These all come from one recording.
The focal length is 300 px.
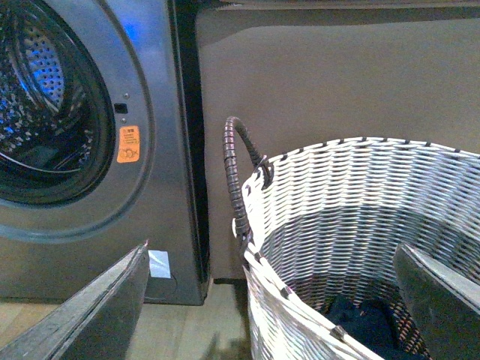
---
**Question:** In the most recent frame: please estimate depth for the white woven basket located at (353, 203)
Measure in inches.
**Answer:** 19.7 inches

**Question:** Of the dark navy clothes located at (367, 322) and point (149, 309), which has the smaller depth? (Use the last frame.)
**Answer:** the dark navy clothes located at (367, 322)

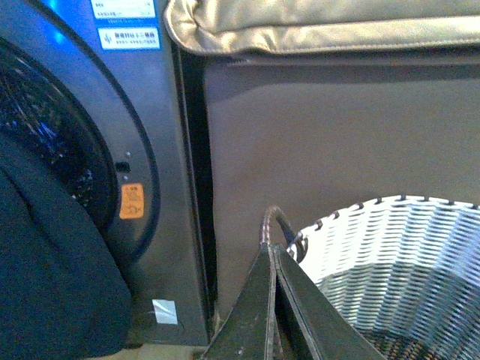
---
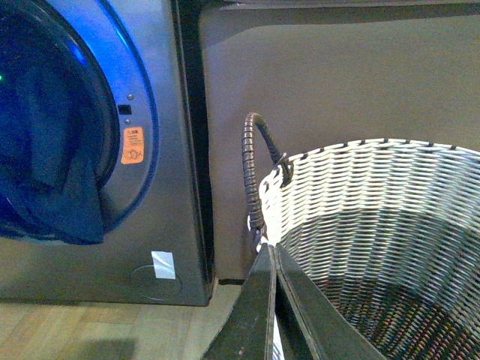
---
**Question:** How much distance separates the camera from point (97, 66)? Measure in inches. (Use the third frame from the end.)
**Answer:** 16.3 inches

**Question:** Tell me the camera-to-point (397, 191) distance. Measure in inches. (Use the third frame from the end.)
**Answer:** 19.4 inches

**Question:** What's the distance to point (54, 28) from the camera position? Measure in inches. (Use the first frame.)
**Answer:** 15.5 inches

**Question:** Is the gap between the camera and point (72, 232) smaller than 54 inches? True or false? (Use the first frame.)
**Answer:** true

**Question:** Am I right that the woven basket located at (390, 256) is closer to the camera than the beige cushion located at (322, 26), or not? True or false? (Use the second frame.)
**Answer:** false

